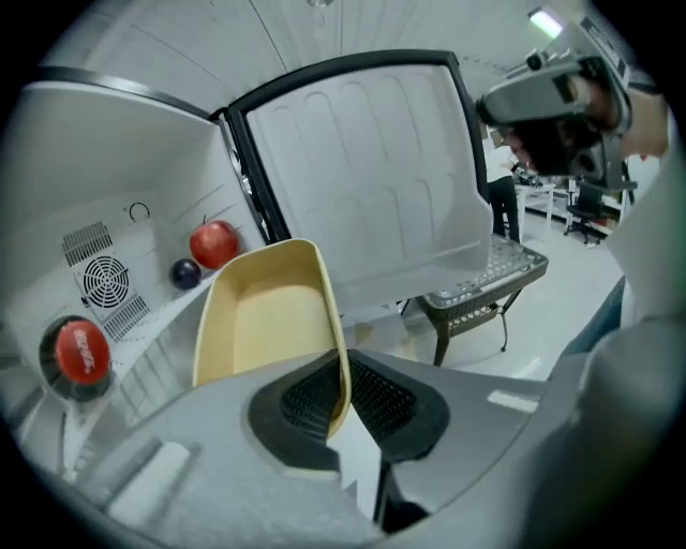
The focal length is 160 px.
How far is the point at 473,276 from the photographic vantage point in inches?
10.59

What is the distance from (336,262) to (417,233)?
0.161m

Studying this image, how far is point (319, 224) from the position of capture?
0.271 metres

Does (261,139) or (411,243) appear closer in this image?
(261,139)

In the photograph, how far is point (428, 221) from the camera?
0.266 meters

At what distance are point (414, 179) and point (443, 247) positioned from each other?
0.140 meters

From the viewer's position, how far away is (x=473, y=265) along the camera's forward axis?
26.9 cm

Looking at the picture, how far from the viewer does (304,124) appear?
0.195 meters

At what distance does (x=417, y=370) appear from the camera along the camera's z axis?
7.1 cm

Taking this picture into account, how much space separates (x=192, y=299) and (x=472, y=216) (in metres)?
0.448

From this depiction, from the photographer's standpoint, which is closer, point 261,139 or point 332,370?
point 332,370

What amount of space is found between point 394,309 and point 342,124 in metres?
0.373

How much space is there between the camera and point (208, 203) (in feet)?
0.768

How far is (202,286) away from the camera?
0.571 ft

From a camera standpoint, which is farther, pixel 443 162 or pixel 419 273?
pixel 419 273

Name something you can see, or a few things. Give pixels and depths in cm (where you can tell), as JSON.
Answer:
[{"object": "dark round fruit", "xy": [185, 271]}, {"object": "red apple", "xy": [214, 242], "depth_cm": 20.5}]

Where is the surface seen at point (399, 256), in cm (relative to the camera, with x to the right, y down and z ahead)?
(10.8, -2.9, 29.8)

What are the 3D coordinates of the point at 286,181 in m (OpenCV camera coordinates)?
(-0.090, -0.147, 0.235)
